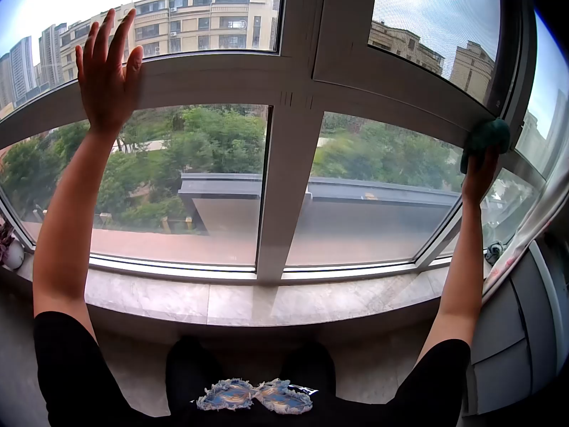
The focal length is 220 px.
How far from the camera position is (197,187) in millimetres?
665

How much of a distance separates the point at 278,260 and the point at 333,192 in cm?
31.7

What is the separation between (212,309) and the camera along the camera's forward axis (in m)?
0.535

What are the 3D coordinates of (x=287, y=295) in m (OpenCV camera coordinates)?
(0.013, 0.237, 0.601)

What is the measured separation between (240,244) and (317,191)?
0.297m

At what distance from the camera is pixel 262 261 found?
1.738 ft

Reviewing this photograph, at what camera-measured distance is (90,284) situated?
1.531 ft

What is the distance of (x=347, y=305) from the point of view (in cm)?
60.3

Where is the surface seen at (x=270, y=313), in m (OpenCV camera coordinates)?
(-0.033, 0.276, 0.558)

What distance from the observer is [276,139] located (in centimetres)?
30.5

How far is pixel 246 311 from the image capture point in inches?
21.67

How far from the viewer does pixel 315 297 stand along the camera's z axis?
0.613 m

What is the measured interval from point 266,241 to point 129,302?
454mm

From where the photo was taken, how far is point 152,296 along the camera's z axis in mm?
521

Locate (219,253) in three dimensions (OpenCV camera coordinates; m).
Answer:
(-0.188, 0.116, 0.614)
